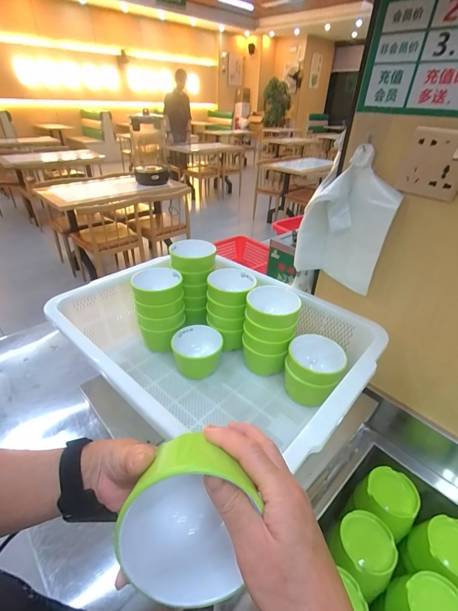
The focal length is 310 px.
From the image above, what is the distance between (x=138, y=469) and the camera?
0.24m

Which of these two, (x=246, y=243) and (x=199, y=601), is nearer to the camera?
(x=199, y=601)

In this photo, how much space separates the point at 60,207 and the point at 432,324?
2.37 m

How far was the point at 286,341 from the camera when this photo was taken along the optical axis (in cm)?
61.4

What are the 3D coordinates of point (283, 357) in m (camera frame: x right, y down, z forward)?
(0.112, 0.107, 0.636)

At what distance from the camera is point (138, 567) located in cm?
23.2

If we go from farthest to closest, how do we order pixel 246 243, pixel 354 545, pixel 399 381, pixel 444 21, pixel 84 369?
pixel 246 243 → pixel 84 369 → pixel 399 381 → pixel 354 545 → pixel 444 21

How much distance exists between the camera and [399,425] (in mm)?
716

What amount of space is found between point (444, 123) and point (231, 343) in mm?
535

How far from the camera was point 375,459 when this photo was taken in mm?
649

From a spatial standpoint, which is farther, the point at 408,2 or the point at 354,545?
the point at 354,545

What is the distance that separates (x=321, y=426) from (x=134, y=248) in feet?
7.48

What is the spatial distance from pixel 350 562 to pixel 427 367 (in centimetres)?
35.4

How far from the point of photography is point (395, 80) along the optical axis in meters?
0.45

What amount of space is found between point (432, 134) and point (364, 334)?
13.13 inches

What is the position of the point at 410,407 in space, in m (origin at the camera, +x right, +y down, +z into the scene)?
(0.368, 0.208, 0.625)

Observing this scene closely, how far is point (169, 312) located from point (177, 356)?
100mm

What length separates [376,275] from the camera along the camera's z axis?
57.1 centimetres

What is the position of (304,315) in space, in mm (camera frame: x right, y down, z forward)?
(164, 21, 665)

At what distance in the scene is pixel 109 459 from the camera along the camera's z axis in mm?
296

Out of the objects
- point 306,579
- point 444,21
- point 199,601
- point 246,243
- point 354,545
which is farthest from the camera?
point 246,243

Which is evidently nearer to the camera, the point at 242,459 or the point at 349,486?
the point at 242,459

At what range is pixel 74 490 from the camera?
1.015 feet
